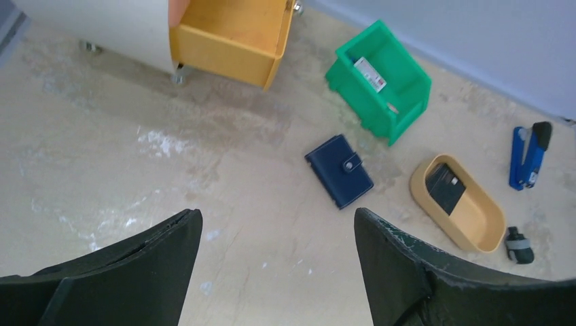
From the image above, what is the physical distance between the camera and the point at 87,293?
0.210 ft

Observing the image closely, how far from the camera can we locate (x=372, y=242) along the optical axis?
0.12 meters

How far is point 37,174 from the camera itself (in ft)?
1.20

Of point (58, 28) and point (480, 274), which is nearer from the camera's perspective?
point (480, 274)

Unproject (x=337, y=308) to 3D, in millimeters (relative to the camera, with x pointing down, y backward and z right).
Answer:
(215, -440, 68)

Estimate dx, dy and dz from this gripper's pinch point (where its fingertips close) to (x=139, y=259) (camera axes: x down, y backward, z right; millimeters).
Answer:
(3, 63, -37)

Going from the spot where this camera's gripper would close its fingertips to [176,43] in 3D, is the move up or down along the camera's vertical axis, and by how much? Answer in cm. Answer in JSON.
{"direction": "up", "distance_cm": 15.4}

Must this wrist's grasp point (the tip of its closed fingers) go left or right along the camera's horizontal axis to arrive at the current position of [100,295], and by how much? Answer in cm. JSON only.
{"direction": "left", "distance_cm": 3.8}

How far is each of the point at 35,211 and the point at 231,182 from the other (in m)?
0.24

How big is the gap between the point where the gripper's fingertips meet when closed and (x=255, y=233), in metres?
0.29

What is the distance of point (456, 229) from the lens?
1.627 ft

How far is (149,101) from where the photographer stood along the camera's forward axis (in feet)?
1.40

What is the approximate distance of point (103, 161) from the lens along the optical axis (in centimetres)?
39.1

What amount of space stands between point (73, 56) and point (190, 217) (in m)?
0.43

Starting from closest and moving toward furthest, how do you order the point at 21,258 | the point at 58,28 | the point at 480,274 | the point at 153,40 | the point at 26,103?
the point at 480,274, the point at 153,40, the point at 58,28, the point at 21,258, the point at 26,103

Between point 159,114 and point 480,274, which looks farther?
point 159,114

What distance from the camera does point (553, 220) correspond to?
62.5 cm

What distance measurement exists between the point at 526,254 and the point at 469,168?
0.18 m

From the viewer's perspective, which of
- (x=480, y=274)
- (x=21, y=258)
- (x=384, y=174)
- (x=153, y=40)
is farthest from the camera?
(x=384, y=174)

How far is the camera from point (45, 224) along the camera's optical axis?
14.03 inches

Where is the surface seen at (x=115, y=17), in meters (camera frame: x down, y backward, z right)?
(-0.143, -0.279, -0.171)

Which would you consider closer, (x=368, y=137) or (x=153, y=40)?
(x=153, y=40)

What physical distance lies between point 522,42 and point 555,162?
0.991ft

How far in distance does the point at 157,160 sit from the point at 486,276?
420 mm

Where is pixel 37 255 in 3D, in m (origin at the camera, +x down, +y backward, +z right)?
(0.107, -0.347, -0.306)

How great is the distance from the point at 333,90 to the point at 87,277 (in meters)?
0.51

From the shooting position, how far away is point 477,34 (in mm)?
575
